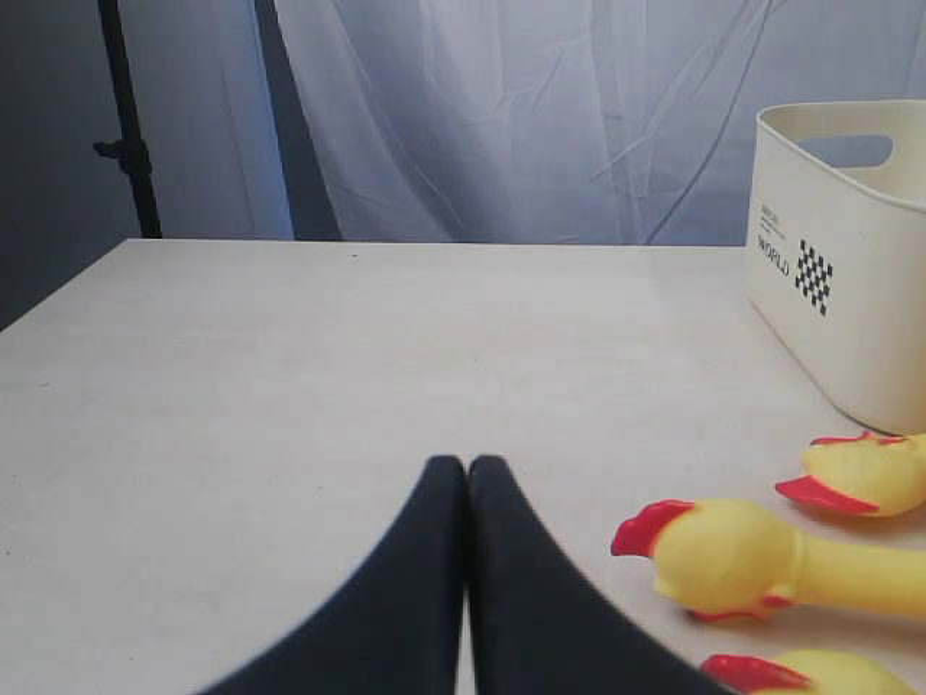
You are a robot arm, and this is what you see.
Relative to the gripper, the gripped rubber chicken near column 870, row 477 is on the right.
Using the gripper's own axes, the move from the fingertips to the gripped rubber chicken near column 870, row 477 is 195 mm to the right, 123 mm down and 197 mm forward.
